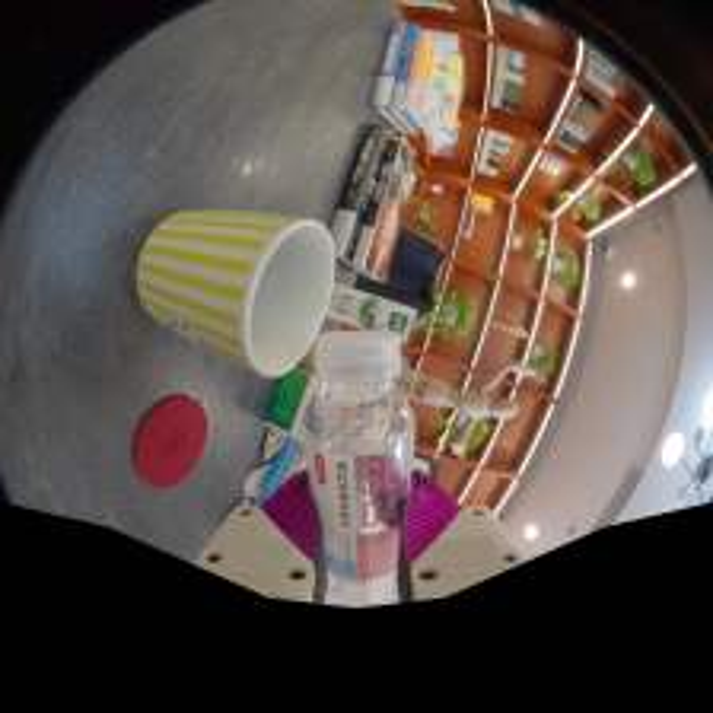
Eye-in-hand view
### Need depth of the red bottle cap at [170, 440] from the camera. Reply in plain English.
The depth is 0.6 ft.

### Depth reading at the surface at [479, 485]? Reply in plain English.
Looks like 7.6 ft.

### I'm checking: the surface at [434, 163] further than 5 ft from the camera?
yes

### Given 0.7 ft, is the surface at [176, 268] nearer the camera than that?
yes

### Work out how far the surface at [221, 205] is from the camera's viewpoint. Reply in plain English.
0.5 ft.

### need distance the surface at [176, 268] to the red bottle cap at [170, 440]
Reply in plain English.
Best guess: 0.5 ft.

